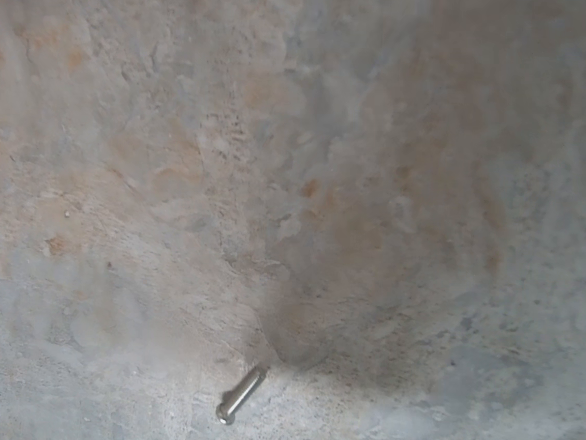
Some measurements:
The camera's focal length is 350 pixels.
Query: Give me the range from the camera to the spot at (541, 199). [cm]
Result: Approx. 10.4 centimetres.
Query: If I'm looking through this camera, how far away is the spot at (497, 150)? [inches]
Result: Approx. 4.1 inches.
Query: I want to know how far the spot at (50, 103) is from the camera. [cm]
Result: Approx. 11.3 centimetres.
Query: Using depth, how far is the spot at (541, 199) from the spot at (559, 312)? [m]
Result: Approx. 0.031 metres.
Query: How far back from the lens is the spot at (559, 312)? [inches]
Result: Approx. 4.2 inches.
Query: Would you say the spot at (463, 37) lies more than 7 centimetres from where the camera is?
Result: Yep.
